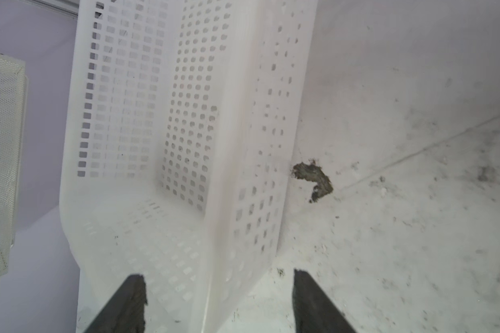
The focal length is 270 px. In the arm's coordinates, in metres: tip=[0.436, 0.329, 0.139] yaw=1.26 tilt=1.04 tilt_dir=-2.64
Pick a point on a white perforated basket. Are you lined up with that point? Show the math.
White perforated basket: at (188, 86)
Going straight down, the gripper lands at: (357, 239)
Error right in the image ≈ -0.166 m
Error up in the image ≈ 0.132 m
Image right, in the arm's axes = (cos(yaw), sin(yaw)) = (cos(1.26), sin(1.26)) = (0.306, 0.952)
Image up, in the arm's axes = (-sin(yaw), cos(yaw)) = (-0.952, 0.306)
Move = error right * image right + error up * image up = -0.166 * (0.306, 0.952) + 0.132 * (-0.952, 0.306) = (-0.176, -0.118) m
New position = tip + move = (0.436, 0.329) + (-0.176, -0.118) = (0.260, 0.211) m
Distance to move = sqrt((-0.176)^2 + (-0.118)^2) = 0.212 m
Lined up (within 0.02 m)? 0.212 >= 0.02, so no
